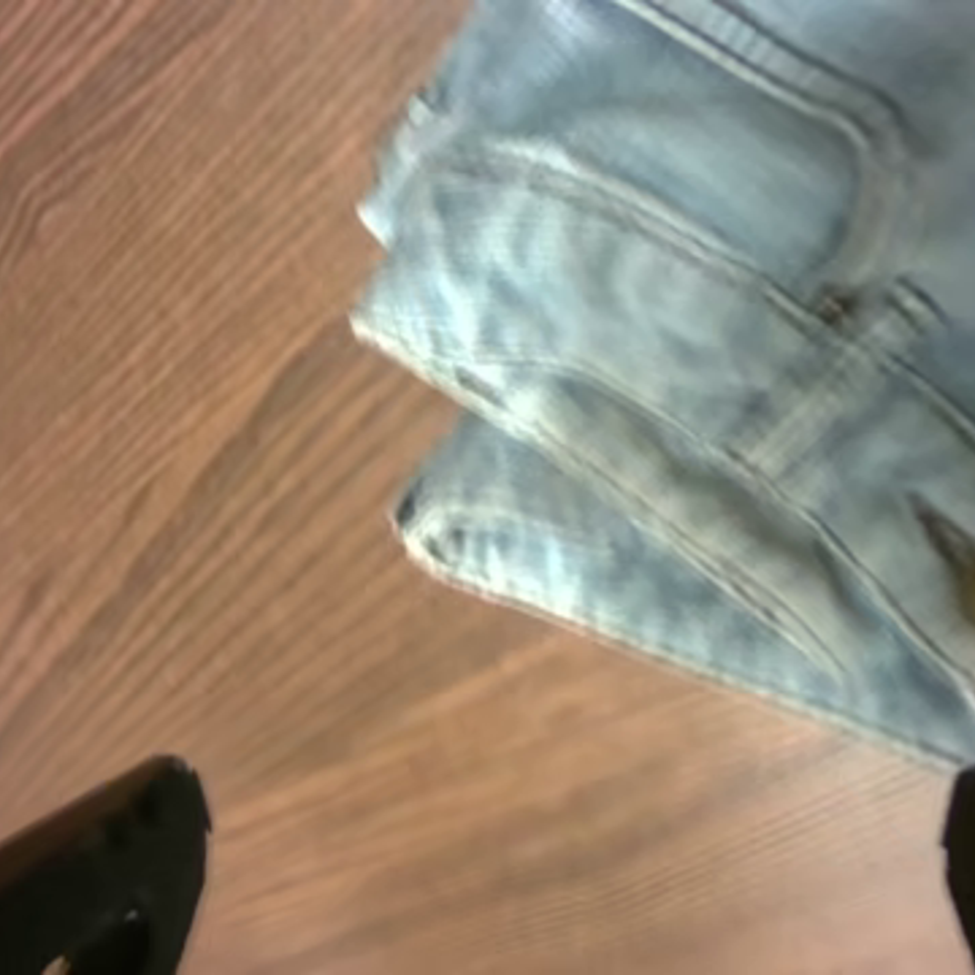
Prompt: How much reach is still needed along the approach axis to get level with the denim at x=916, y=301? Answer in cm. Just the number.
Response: 14.7

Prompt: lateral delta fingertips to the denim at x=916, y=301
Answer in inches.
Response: right by 3.3

